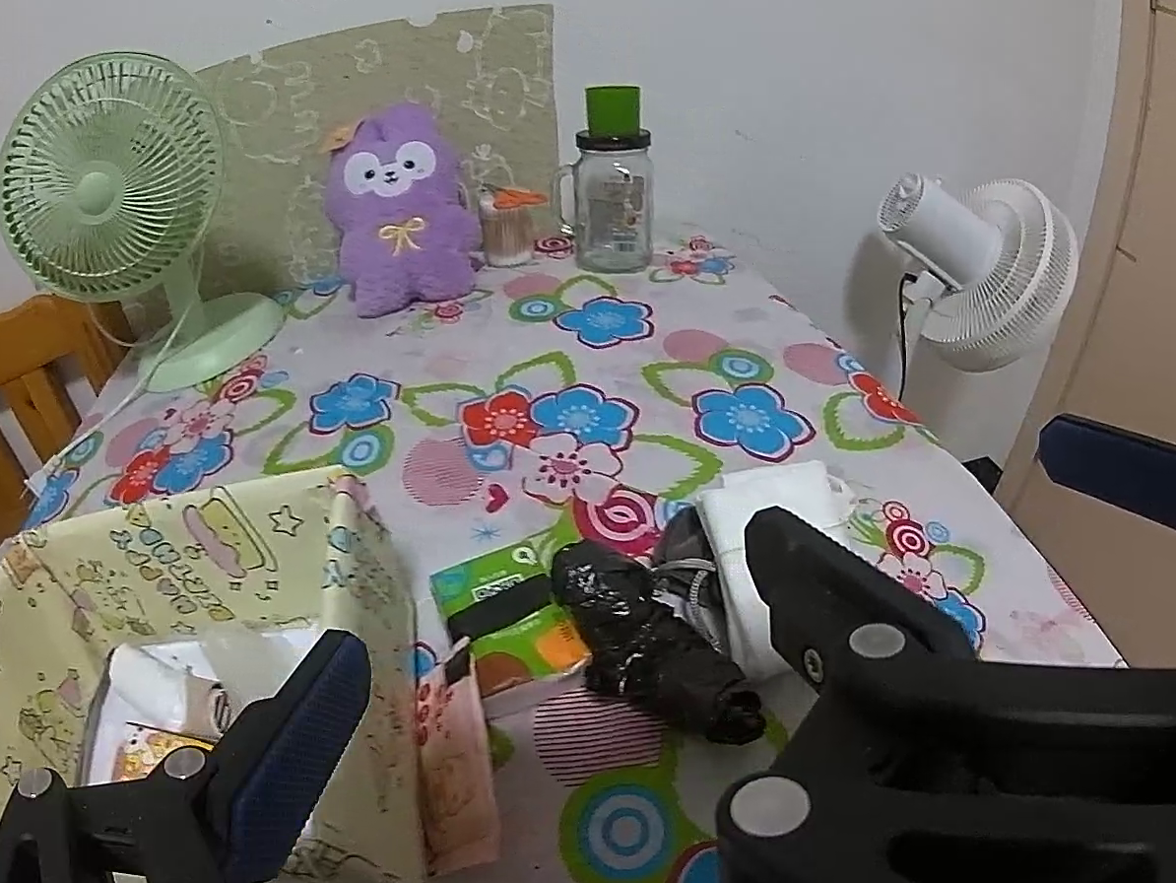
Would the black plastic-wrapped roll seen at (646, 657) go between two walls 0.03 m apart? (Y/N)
N.
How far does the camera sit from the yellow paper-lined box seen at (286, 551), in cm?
22.8 cm.
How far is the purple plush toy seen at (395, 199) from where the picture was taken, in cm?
50.0 cm.
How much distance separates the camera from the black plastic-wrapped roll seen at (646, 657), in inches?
9.2 in.
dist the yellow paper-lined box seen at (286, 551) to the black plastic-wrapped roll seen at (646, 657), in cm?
15.5 cm.
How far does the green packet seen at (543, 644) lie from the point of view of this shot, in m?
0.244 m.
